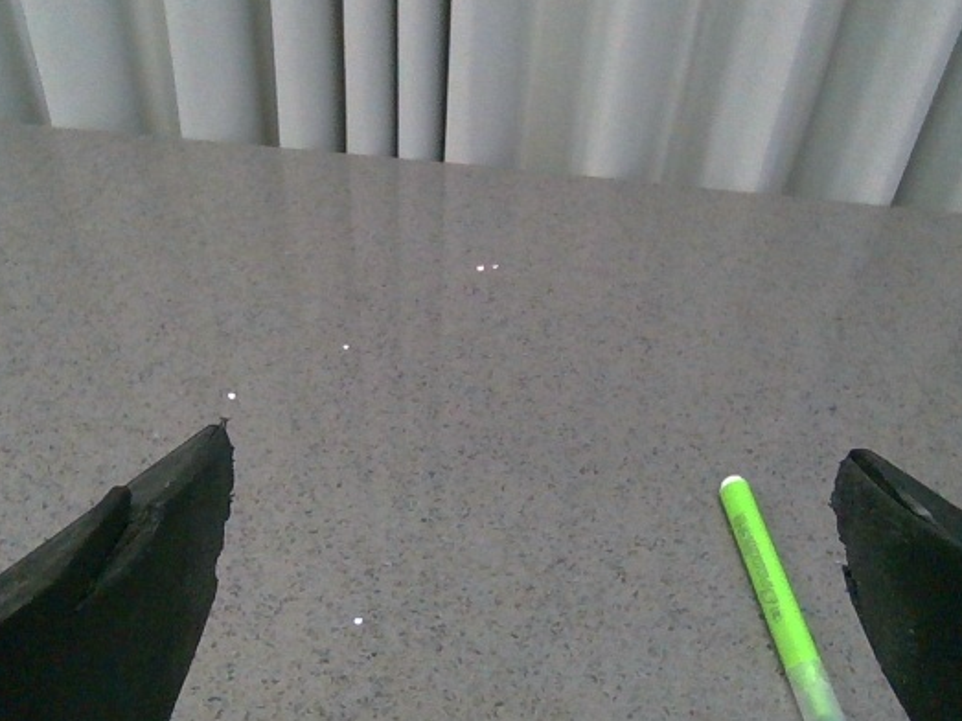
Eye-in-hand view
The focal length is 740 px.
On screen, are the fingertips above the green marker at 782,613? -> yes
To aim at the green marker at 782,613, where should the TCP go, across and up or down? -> right: 12.8 centimeters, down: 20.1 centimeters
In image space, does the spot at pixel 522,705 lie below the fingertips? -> yes
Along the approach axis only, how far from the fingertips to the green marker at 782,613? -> 12.3 centimeters
